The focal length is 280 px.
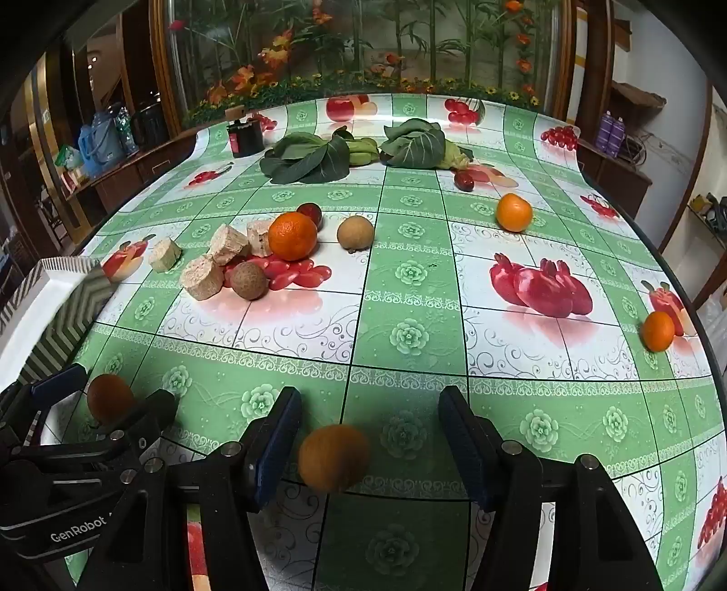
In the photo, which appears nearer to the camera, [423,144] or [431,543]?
[431,543]

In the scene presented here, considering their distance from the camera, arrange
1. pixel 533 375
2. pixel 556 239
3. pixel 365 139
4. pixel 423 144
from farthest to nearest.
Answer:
pixel 365 139
pixel 423 144
pixel 556 239
pixel 533 375

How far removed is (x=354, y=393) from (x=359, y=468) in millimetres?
42

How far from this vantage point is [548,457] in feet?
0.334

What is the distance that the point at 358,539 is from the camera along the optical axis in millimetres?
86

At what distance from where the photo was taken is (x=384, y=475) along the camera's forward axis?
10.4cm

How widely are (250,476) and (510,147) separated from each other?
1.757 feet

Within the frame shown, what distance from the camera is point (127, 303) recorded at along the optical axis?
17.2 centimetres

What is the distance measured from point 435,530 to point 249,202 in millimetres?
304

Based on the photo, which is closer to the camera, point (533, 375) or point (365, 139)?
point (533, 375)

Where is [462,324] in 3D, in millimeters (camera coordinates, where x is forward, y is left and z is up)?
(152, -55, -1)

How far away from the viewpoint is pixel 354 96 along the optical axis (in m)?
0.370

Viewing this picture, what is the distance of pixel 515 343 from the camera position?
0.142m

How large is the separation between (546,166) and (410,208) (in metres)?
0.338

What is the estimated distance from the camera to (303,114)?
0.403 metres

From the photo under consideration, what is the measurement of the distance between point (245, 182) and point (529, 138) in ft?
1.540

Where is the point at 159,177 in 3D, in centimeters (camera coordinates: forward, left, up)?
(37.9, 39.9, 28.3)

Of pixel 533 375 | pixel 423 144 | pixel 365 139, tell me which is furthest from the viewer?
pixel 365 139

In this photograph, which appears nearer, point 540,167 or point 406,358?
point 406,358

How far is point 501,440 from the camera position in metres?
0.078

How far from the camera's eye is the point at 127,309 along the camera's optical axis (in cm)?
16.8

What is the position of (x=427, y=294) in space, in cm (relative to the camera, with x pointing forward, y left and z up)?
(16.5, -3.8, 1.8)

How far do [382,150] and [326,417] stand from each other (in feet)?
0.984
